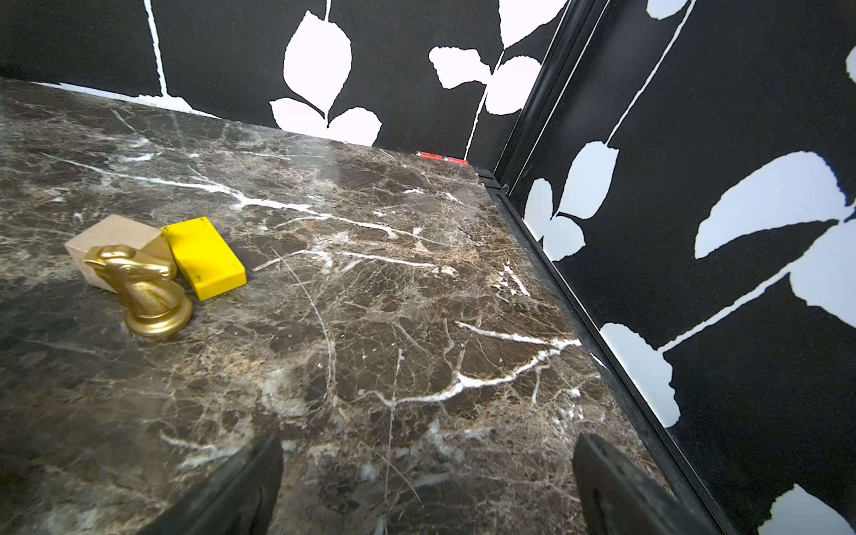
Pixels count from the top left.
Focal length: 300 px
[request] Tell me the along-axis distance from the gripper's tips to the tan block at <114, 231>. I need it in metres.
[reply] 0.100 m
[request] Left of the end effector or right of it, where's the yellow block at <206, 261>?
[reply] Left
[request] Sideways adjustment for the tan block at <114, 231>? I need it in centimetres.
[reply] 17.9 cm left
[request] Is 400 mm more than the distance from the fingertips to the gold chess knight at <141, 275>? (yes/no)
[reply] Yes
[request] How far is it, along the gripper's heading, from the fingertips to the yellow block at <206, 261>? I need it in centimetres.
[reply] 11.4 cm
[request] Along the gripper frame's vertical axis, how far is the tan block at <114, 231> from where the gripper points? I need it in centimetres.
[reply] 3.2 cm up
